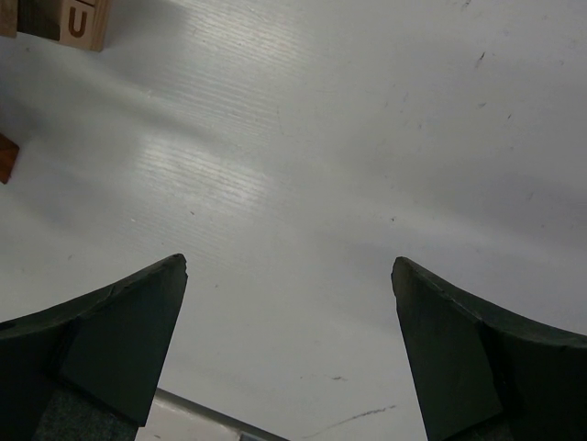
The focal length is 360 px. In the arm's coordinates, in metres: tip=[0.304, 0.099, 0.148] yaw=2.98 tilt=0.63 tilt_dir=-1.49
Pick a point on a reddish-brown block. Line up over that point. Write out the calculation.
Reddish-brown block: pixel (9, 149)
Where the gripper would land: (326, 195)
Gap right in the image ≈ -0.274 m
Gap up in the image ≈ 0.034 m
Image right, in the arm's axes = (cos(yaw), sin(yaw)) = (cos(2.98), sin(2.98)) = (-0.987, 0.161)
Image up, in the arm's axes = (-sin(yaw), cos(yaw)) = (-0.161, -0.987)
Move = gap right × image right + gap up × image up = -0.274 × (-0.987, 0.161) + 0.034 × (-0.161, -0.987) = (0.265, -0.078) m
Target = tip + move = (0.304, 0.099) + (0.265, -0.078) = (0.569, 0.021) m
Length of the move = √(0.265² + (-0.078)²) = 0.276 m
Already lined up (within 0.02 m)? 0.276 ≥ 0.02, so no
